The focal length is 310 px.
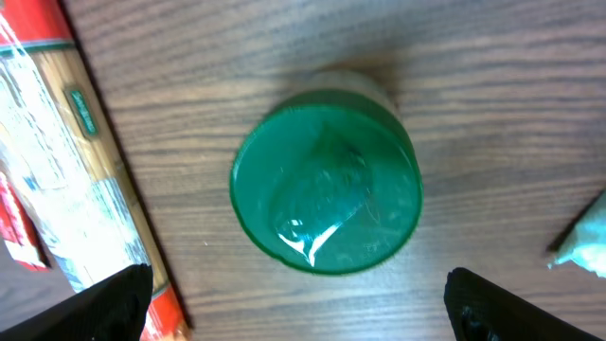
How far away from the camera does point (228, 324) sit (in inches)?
10.46

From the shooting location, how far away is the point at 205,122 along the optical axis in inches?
7.49

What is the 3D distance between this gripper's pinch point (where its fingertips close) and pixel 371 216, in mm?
32

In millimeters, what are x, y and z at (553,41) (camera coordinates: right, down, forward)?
(118, -60, 142)

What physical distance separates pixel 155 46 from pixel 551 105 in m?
0.21

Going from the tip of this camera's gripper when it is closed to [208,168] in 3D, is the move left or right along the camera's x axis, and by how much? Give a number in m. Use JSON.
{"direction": "left", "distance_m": 0.061}

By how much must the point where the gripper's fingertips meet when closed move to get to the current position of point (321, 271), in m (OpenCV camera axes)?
(0.008, 0.003, 0.020)

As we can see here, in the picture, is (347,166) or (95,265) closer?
(347,166)

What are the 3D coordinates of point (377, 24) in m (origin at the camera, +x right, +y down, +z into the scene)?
(0.038, -0.072, 0.152)

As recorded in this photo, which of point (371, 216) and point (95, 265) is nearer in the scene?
point (371, 216)

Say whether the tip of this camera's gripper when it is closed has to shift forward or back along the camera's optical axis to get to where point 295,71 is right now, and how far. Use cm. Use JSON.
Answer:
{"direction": "forward", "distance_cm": 7.4}

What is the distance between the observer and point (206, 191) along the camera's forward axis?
0.21 metres

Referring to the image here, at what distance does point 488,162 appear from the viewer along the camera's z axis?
0.558 feet

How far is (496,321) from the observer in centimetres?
7.1

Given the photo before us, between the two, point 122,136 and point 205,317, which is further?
point 205,317

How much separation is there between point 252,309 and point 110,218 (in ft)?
0.43

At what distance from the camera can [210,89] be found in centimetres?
18.1

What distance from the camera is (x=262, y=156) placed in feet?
0.34

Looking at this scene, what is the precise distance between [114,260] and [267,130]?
0.18m

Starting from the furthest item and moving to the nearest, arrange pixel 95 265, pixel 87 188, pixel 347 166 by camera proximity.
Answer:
pixel 95 265 > pixel 87 188 > pixel 347 166

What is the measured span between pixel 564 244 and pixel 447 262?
0.06 metres

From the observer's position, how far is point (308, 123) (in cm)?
9.6

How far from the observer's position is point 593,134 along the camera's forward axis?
15.5 cm

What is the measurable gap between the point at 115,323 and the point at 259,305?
0.608ft

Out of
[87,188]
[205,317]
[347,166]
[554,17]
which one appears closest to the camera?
[347,166]

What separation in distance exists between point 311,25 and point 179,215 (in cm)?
15.9

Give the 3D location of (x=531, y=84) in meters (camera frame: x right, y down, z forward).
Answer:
(0.115, -0.042, 0.151)
